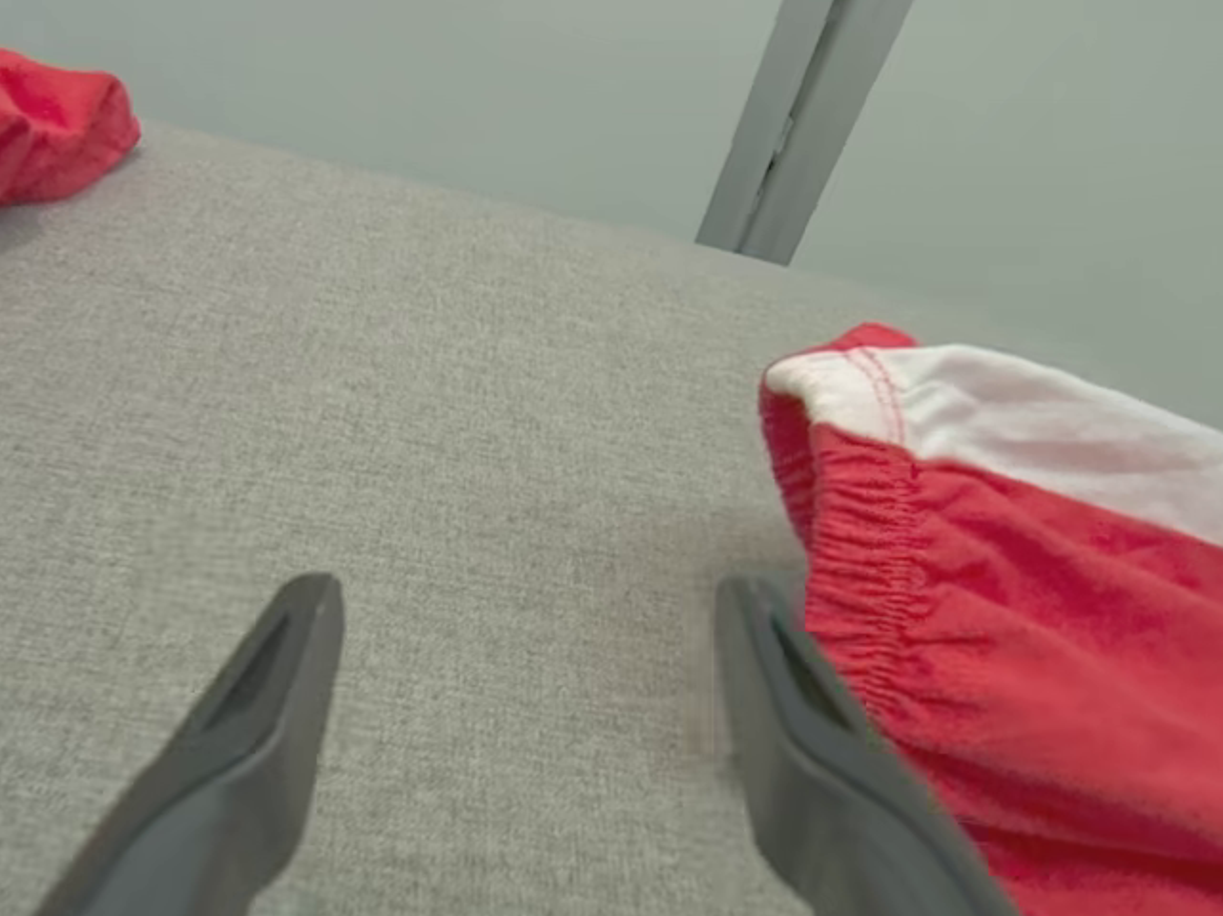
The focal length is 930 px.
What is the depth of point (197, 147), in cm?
34.2
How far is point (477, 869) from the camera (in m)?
0.149
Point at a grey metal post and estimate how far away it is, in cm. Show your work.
Pixel: (825, 69)
Edge pixels: (767, 44), (870, 90)
Size in pixels = sqrt((870 - 767)**2 + (90 - 44)**2) = 113 px
Physical size ~ 7.7 cm
Depth = focal length * physical size / size in pixels = 930 * 7.7 / 113 = 63.4 cm
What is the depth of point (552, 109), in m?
0.615
